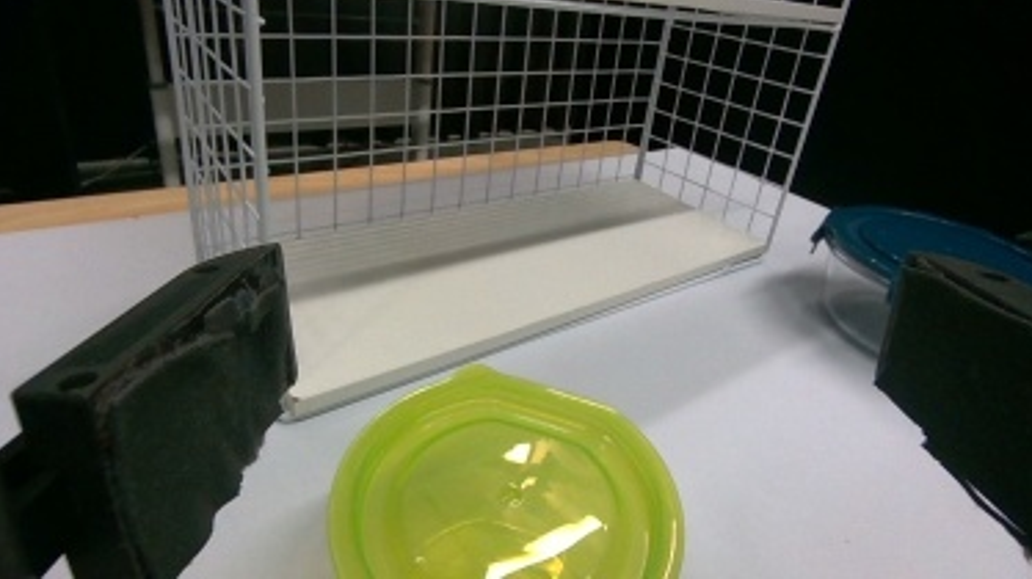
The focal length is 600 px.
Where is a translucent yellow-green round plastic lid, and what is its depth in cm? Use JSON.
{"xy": [506, 489], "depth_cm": 18.8}
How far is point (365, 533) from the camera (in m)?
0.16
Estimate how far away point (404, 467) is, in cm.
18.8
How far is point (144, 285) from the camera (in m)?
0.36
